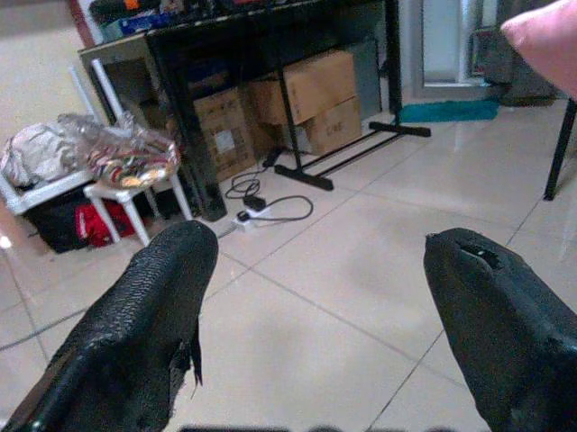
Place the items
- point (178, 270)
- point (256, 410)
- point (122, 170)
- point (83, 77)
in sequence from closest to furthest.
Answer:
point (178, 270), point (256, 410), point (122, 170), point (83, 77)

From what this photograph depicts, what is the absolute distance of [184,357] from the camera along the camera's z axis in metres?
0.072

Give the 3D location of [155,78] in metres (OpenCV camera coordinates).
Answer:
(-0.435, -0.432, 1.169)

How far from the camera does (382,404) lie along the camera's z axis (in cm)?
69.1

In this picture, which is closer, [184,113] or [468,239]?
[468,239]

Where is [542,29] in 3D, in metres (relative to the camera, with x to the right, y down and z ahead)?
(0.257, -0.191, 0.381)

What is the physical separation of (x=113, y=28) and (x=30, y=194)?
2.212 feet

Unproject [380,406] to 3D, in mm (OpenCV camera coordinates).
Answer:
(165, 359, 687)

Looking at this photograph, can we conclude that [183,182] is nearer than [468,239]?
No

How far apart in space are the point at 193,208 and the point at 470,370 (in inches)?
55.31

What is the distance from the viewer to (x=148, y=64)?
114.9 cm

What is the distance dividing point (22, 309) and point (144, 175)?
55.3cm

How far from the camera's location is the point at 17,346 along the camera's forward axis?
991 millimetres

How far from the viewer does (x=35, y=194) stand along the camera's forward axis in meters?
1.267

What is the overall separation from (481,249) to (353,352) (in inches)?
30.80

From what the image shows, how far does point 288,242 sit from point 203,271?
108.5 cm

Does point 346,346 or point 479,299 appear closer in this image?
point 479,299

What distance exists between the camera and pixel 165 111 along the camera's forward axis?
123.3 centimetres

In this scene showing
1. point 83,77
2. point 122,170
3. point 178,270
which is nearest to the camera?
point 178,270

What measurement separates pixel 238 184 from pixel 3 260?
95.8 centimetres

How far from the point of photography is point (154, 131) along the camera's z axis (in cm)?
121.0

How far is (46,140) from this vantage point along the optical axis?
1.324m

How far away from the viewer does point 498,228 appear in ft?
3.406
